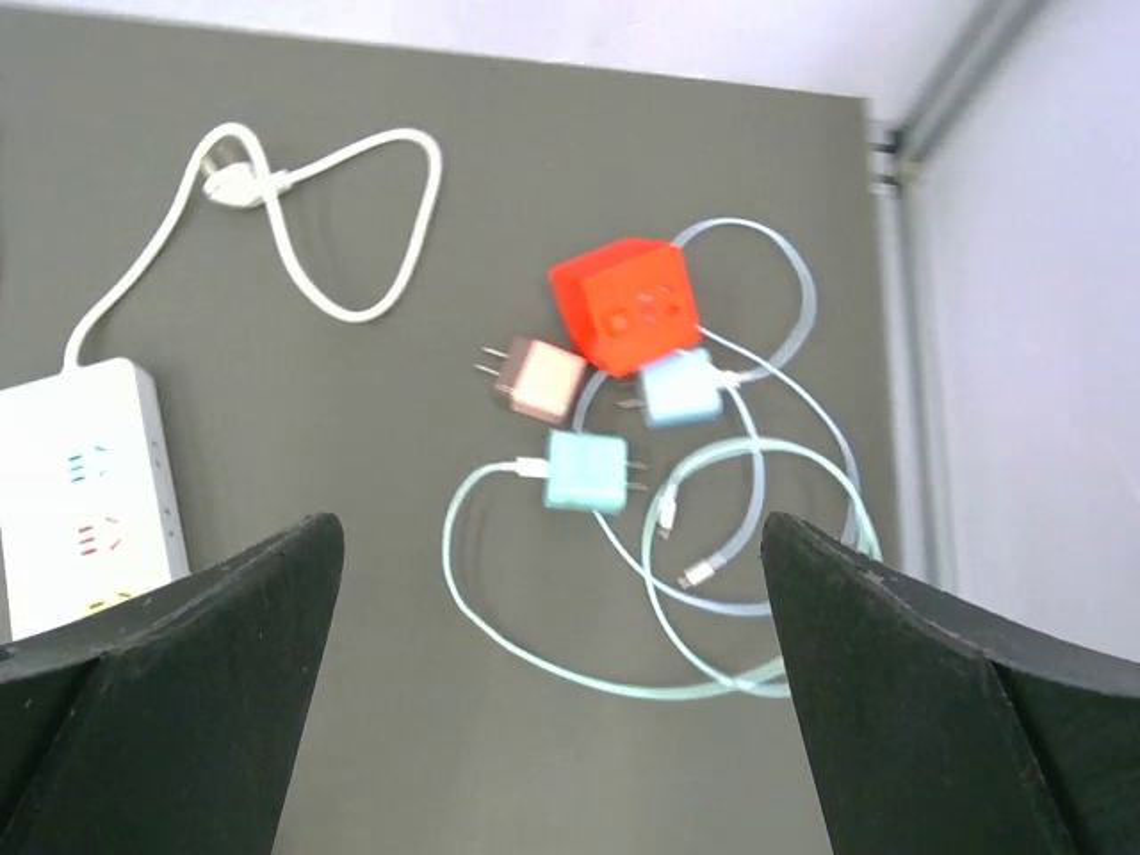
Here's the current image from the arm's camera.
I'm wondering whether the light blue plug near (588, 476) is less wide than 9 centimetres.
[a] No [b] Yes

[b] Yes

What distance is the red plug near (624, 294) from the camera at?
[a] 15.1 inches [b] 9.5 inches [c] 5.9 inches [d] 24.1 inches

[a] 15.1 inches

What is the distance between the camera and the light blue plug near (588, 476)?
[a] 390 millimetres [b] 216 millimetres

[a] 390 millimetres

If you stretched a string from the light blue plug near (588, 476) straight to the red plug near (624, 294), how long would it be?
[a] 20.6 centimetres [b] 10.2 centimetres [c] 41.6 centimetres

[b] 10.2 centimetres

